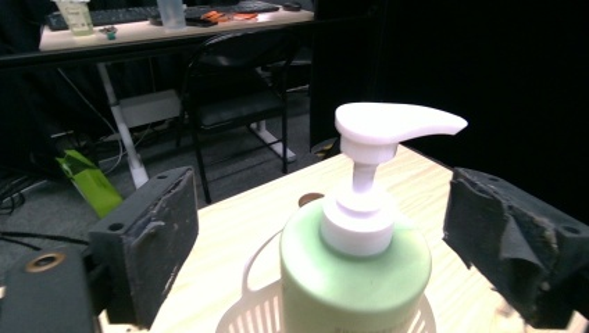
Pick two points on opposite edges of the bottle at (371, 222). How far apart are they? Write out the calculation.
Real size: about 6.8 cm
Edge pixels: (302, 206), (421, 235)
Size in pixels = sqrt((421 - 302)^2 + (235 - 206)^2) = 122 px
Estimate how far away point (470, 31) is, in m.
1.06
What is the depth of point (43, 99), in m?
1.57
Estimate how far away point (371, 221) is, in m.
0.14
